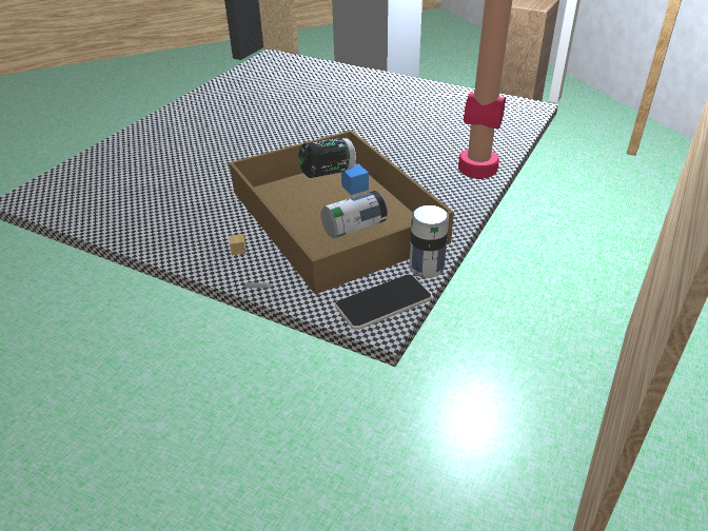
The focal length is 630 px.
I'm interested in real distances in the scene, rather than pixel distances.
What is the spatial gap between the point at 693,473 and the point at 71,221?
164.2cm

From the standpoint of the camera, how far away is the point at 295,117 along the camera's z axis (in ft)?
5.555

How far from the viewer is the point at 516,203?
2.649 m

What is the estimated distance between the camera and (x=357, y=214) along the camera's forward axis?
1.227 metres

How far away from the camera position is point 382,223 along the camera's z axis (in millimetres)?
1290

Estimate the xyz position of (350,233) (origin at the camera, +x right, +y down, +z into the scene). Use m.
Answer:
(-0.007, -0.065, 1.266)

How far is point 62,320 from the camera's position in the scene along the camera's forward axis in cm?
214.3

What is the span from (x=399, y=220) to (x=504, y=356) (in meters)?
0.858

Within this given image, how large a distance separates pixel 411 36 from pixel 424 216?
4.313 feet

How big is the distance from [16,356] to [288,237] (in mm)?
1320

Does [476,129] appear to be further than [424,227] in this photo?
Yes

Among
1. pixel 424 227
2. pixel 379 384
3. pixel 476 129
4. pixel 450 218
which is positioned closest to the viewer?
pixel 424 227

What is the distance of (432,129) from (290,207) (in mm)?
498

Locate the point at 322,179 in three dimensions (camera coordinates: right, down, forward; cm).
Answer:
(-7.0, -19.5, 143.2)

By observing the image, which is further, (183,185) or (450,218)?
(183,185)

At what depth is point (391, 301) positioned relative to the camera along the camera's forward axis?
3.592 ft

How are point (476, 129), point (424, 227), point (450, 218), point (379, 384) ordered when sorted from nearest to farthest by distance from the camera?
point (424, 227)
point (450, 218)
point (476, 129)
point (379, 384)

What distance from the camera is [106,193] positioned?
1.408 meters

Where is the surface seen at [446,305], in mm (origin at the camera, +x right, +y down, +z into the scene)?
(319, 137, 2162)

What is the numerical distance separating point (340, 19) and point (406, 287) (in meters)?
1.284

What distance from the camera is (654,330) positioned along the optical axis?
37.79 inches

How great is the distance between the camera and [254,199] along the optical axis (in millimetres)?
1274
